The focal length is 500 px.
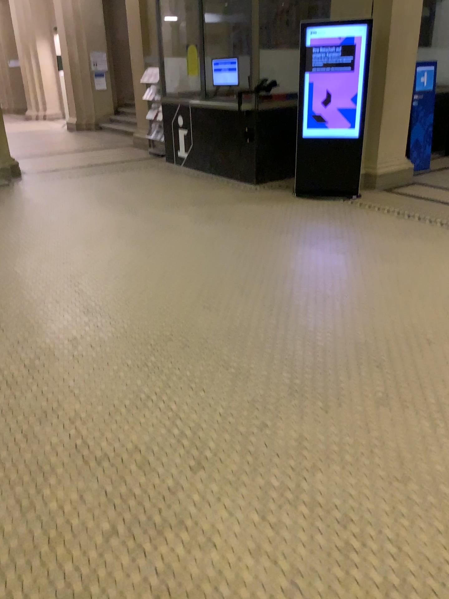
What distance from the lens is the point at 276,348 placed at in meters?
2.73

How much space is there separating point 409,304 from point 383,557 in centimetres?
191

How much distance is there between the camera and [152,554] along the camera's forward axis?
1.59 meters

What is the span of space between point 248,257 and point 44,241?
6.33 ft

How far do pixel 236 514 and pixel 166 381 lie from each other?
0.89 meters

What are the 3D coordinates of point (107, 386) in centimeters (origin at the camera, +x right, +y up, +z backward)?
(-57, -46, -245)

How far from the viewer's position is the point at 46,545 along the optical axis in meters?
1.64

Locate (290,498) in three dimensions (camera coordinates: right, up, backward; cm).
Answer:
(24, -74, -178)

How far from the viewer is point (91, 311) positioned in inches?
126

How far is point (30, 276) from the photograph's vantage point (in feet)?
12.5

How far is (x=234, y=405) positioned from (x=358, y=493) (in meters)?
0.69

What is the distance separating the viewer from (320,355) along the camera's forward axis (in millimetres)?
2652

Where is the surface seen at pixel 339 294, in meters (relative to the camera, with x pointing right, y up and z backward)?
(0.78, -0.01, -3.33)

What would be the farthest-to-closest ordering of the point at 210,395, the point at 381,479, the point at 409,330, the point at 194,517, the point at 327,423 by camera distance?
the point at 409,330 → the point at 210,395 → the point at 327,423 → the point at 381,479 → the point at 194,517

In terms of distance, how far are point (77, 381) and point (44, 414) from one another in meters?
0.26

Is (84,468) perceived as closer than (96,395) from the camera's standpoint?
Yes

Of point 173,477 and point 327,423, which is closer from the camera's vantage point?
point 173,477

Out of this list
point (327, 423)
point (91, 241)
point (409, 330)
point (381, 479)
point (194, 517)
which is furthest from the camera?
point (91, 241)

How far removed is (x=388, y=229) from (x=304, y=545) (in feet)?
11.7

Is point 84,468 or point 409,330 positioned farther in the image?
point 409,330

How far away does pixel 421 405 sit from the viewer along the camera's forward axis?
2256mm

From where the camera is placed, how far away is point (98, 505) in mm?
1779

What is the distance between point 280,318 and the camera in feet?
10.0
